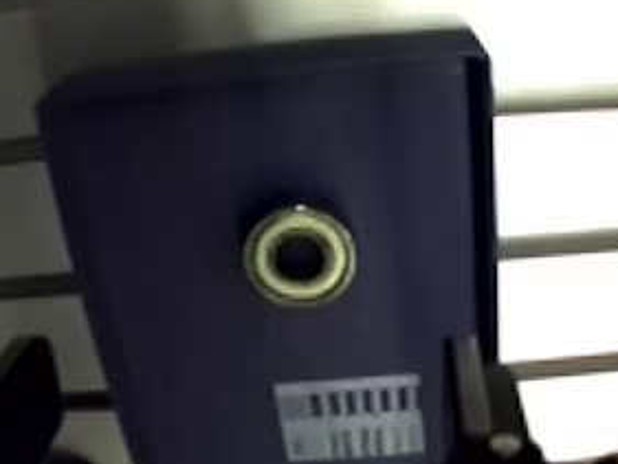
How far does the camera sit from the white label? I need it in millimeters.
About 296 millimeters.

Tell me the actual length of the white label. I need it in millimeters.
About 49 millimeters.

